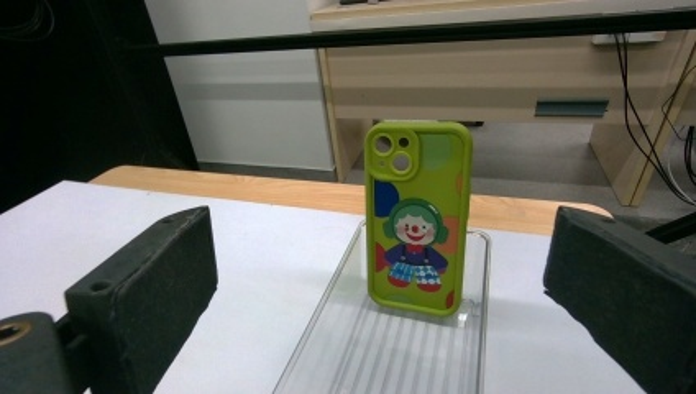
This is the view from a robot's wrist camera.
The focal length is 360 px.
Query: Please report the distance between the lens and the green phone case near (x=419, y=217).
Result: About 26.5 cm.
Query: What's the distance between the surface at (x=248, y=153) and the green phone case near (x=419, y=217)?
Result: About 164.3 cm.
Query: The surface at (x=452, y=61) is how far from the camera?
Result: About 126.1 cm.
Query: From where this photo was taken, how far away is the surface at (x=35, y=227)?
Result: About 48.0 cm.
Query: Does the camera see the surface at (x=222, y=183) at a greater distance than the surface at (x=248, y=153)? Write 1 for yes and 0 for no.
Result: 0
Query: The surface at (x=634, y=279) is how far from the camera?
Result: About 6.9 cm.
Query: Camera-to-surface at (x=117, y=156) range?
Result: About 150.8 cm.
